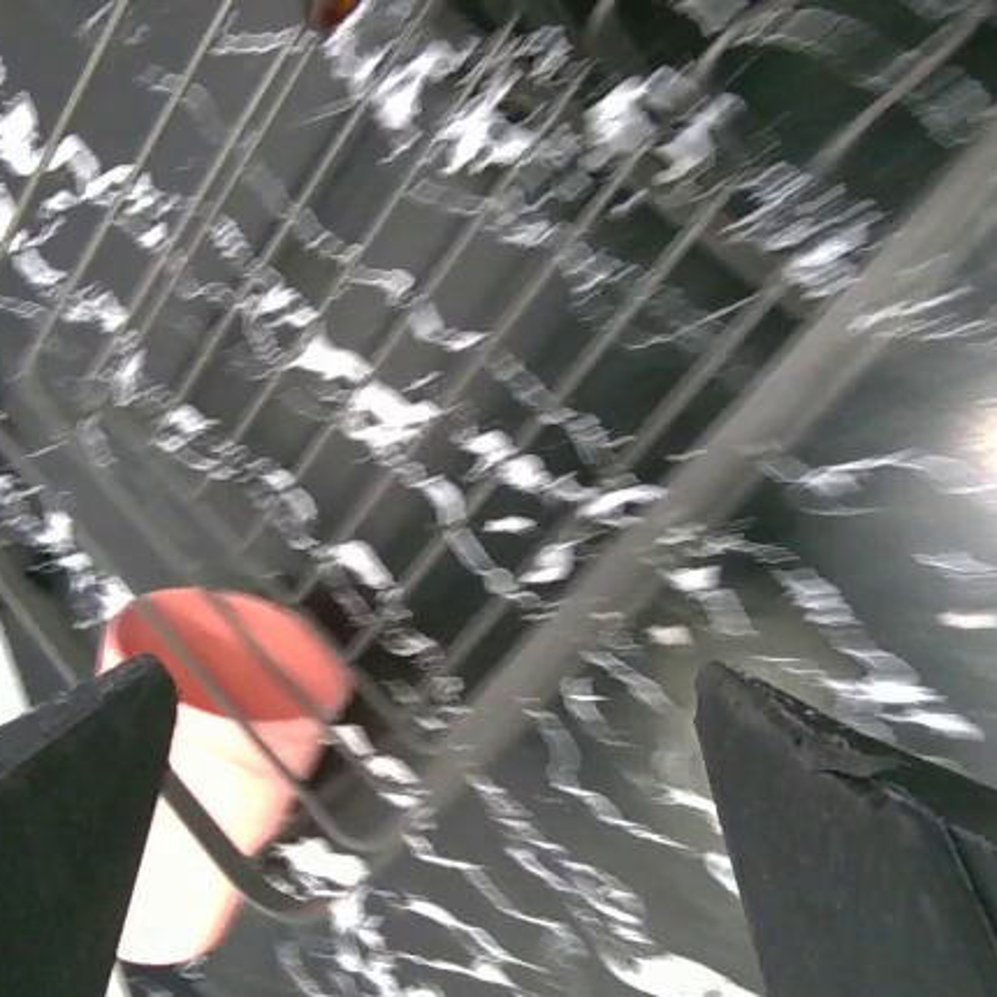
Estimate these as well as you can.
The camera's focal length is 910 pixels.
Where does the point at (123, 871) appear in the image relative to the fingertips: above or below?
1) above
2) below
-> 2
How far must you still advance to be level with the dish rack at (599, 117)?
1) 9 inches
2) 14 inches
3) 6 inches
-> 1
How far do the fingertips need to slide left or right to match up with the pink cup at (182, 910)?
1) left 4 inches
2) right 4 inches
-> 1
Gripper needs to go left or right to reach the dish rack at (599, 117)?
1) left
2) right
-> 2
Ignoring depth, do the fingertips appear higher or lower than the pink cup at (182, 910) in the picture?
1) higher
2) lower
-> 1
